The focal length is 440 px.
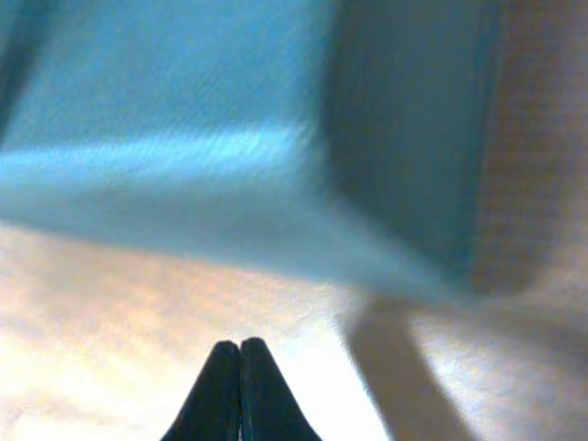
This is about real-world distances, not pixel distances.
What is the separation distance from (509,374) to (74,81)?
0.104 meters

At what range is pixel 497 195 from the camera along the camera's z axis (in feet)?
0.374

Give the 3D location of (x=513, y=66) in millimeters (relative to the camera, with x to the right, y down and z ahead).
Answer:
(55, -40, 120)

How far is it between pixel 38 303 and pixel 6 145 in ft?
0.518

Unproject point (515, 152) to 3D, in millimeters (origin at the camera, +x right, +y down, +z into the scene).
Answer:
(53, -17, 115)

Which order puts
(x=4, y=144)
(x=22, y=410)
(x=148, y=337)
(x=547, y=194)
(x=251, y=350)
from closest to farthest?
(x=4, y=144) < (x=251, y=350) < (x=547, y=194) < (x=148, y=337) < (x=22, y=410)

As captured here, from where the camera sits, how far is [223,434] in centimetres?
6.3

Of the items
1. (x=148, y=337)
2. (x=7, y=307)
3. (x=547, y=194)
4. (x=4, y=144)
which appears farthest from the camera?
(x=7, y=307)

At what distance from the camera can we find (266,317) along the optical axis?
0.135 m

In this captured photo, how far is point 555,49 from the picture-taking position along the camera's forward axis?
116 millimetres

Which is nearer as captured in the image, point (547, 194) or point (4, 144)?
point (4, 144)

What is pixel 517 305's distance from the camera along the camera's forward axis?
106 millimetres

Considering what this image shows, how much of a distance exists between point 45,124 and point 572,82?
0.116 meters

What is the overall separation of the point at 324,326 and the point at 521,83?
0.264 ft

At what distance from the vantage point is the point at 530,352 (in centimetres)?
10.2

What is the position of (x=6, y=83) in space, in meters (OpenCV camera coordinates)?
(-0.050, -0.024, 0.070)

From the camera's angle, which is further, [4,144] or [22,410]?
[22,410]

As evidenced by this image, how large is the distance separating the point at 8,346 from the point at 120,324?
8.2 centimetres

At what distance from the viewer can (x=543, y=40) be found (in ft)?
0.389

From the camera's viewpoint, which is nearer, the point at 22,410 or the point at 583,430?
the point at 583,430

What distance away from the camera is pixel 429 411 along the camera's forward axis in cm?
10.8

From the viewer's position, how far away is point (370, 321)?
4.74 inches
